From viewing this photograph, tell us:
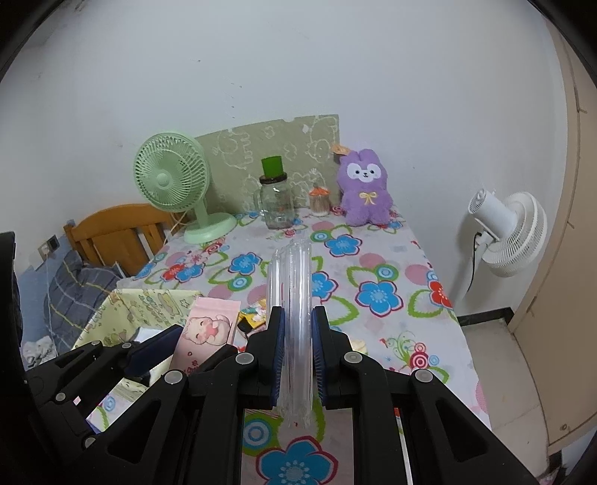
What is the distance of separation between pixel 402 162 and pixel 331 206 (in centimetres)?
26.6

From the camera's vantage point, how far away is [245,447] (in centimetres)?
18.8

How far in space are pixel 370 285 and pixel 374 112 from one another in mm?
489

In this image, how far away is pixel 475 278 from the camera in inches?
32.21

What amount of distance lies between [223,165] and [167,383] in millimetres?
718

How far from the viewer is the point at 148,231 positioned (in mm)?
796

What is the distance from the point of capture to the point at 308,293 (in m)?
0.122

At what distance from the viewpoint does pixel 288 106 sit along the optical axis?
0.554m

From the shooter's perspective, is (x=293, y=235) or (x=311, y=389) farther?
(x=293, y=235)

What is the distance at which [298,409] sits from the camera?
114 millimetres

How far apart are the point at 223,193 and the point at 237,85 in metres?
0.359

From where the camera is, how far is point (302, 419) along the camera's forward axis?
11.5 centimetres

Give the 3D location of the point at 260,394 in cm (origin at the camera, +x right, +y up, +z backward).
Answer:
(-1.2, -4.6, -6.5)

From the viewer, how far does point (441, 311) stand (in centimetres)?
31.1

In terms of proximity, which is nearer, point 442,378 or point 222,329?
point 222,329

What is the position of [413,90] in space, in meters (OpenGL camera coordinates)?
(0.337, 0.477, -0.471)

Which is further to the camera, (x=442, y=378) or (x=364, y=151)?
(x=364, y=151)
